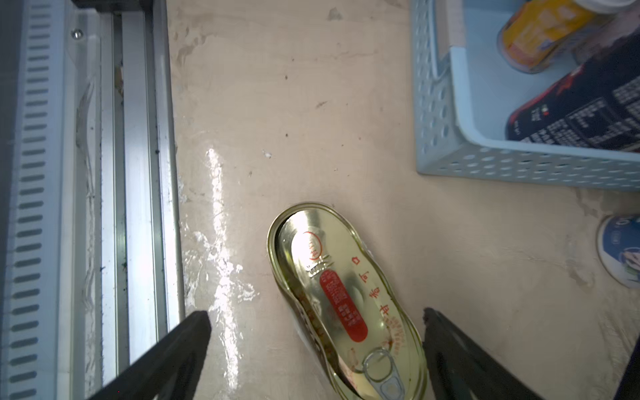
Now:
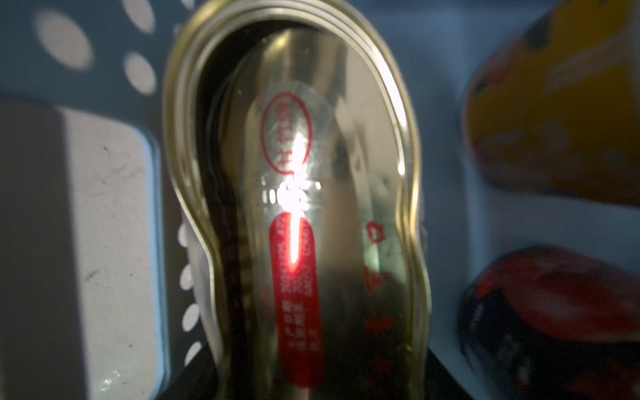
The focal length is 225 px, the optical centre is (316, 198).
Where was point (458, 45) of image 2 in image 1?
[493, 21]
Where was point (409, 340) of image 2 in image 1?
moved
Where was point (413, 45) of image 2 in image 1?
[477, 20]
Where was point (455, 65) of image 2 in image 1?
[493, 28]
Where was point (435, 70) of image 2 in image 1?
[486, 29]
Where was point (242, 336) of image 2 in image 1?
moved
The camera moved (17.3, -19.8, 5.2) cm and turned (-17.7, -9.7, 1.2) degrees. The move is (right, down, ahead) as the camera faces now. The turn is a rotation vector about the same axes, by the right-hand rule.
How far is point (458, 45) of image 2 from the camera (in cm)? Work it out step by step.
Match in image 1: (493, 21)
Lens distortion: small, but non-square pixels can throw off triangulation
Depth by eye ≈ 10.1 cm
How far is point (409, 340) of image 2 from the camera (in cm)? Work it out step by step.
Match in image 1: it moved, so can't triangulate
Depth by eye ≈ 5.9 cm
